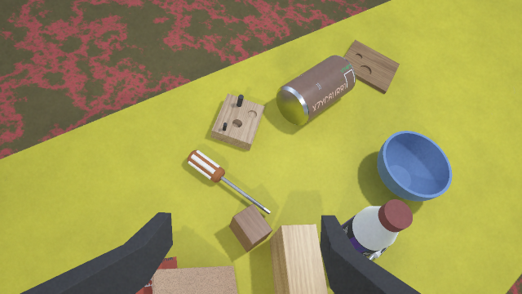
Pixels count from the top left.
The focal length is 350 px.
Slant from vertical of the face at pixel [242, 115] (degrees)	89
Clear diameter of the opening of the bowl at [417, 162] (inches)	3.8
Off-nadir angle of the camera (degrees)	31
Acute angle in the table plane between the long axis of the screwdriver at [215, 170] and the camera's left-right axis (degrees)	34
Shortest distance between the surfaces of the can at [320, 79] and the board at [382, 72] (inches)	1.5
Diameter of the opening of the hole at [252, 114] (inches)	0.6
